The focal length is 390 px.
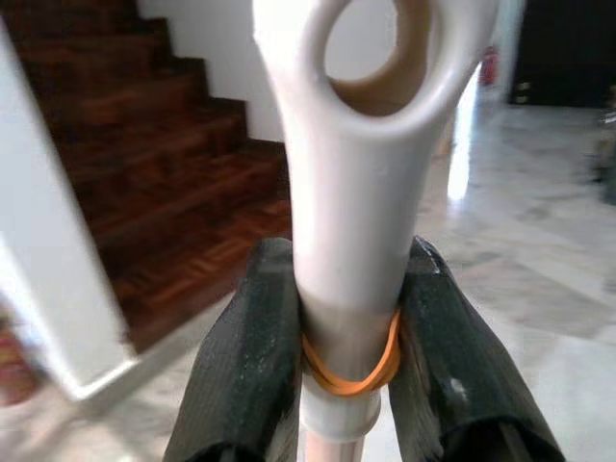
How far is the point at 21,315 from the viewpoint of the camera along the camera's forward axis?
872 millimetres

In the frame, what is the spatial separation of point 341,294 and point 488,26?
0.061 metres

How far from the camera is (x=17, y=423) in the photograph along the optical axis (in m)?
0.965

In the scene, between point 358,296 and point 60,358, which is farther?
point 60,358

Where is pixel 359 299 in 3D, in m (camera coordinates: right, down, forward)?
(0.008, 0.012, 0.067)

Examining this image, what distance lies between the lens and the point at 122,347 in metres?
0.961

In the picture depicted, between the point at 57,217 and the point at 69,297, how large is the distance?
0.589ft

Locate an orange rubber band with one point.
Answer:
[348,387]

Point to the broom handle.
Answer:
[361, 193]

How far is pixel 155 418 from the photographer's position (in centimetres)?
94.1

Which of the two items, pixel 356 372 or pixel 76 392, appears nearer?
pixel 356 372

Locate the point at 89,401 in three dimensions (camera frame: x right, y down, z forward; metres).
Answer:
(-0.523, 0.403, 0.915)

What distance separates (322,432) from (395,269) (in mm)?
51

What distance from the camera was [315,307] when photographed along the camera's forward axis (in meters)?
0.069

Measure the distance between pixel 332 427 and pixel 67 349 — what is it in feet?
3.193

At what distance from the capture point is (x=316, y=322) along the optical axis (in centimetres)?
7.0

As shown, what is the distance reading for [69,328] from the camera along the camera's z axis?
86.0 centimetres

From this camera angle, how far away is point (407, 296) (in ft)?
0.242
